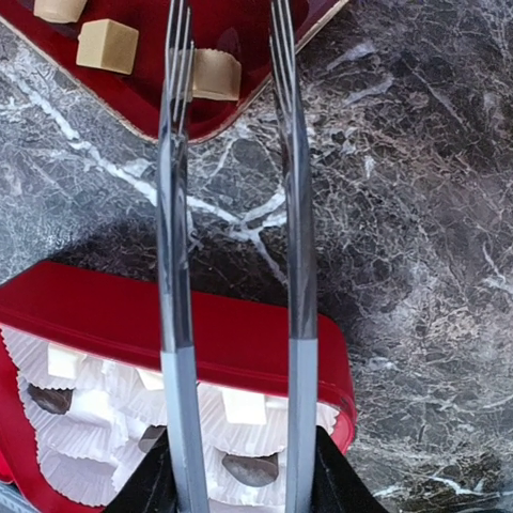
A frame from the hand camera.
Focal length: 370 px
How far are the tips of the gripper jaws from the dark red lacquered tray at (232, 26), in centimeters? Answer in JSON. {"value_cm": 15.1}
